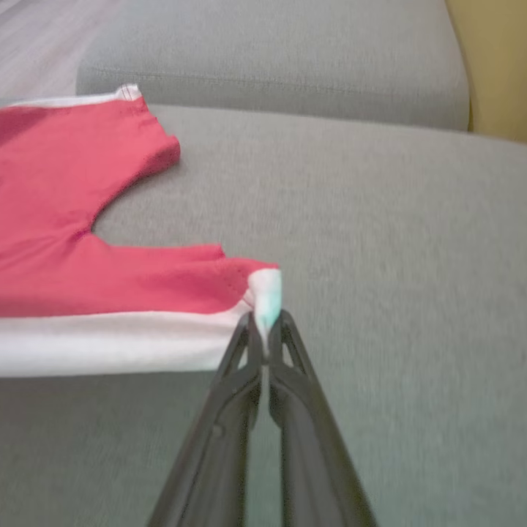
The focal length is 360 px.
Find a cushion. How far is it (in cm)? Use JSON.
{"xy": [346, 59], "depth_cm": 45.2}
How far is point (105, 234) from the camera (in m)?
0.241
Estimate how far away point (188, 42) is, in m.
0.475
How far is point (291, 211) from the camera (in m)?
0.260
